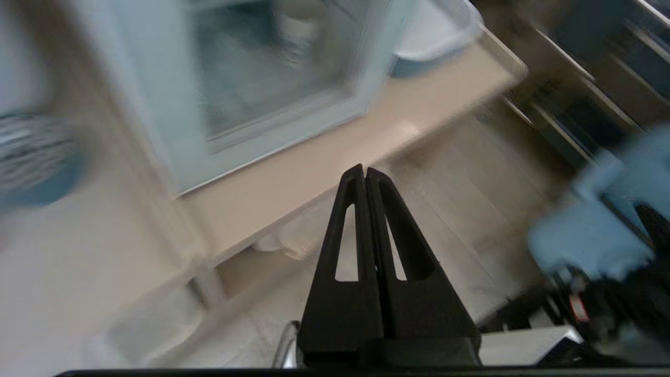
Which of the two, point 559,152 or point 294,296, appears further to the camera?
point 559,152

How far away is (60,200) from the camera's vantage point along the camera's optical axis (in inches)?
18.82

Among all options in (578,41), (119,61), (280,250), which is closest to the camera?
(119,61)

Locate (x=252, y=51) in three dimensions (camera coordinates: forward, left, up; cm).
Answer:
(60.6, 14.8, 25.1)

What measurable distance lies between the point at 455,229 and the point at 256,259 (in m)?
1.087

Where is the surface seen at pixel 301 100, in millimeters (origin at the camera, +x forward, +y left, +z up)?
(566, 56, 152)

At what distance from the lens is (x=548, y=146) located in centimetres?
206.7

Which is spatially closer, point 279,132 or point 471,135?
point 279,132

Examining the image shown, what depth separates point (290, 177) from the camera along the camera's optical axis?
580mm

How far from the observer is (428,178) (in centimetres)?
175.7

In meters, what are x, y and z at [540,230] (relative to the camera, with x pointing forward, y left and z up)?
(1.287, -0.777, -0.145)

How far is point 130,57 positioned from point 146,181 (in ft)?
0.794

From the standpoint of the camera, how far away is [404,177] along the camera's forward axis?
4.126 ft

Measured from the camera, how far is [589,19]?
154.4cm

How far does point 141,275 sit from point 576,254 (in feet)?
4.764

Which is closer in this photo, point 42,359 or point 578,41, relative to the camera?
point 42,359

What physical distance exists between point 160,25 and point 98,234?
1.065 ft

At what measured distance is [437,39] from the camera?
2.751ft

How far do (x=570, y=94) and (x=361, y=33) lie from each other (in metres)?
1.773

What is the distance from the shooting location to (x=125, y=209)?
49.3cm

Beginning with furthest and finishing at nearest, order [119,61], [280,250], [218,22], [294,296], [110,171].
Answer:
[294,296] → [280,250] → [218,22] → [110,171] → [119,61]

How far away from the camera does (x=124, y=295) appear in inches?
17.45

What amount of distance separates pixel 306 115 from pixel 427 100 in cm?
32.8
